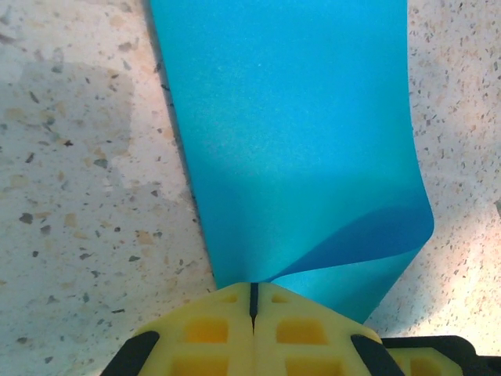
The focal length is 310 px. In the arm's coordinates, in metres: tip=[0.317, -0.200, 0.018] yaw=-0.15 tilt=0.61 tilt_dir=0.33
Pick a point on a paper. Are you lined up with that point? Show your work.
Paper: at (290, 89)
Where the gripper would land if it went straight down: (240, 286)
Error right in the image ≈ 0.016 m
Error up in the image ≈ 0.062 m
Image right, in the arm's axes = (cos(yaw), sin(yaw)) = (cos(-0.15), sin(-0.15)) = (0.989, -0.149)
Image up, in the arm's axes = (-sin(yaw), cos(yaw)) = (0.149, 0.989)
Move = error right × image right + error up × image up = 0.016 × (0.989, -0.149) + 0.062 × (0.149, 0.989) = (0.025, 0.059) m
Target = tip + move = (0.317, -0.200) + (0.025, 0.059) = (0.342, -0.141) m
Distance to move = √(0.025² + 0.059²) = 0.064 m
Lined up (within 0.02 m)? 0.064 ≥ 0.02, so no
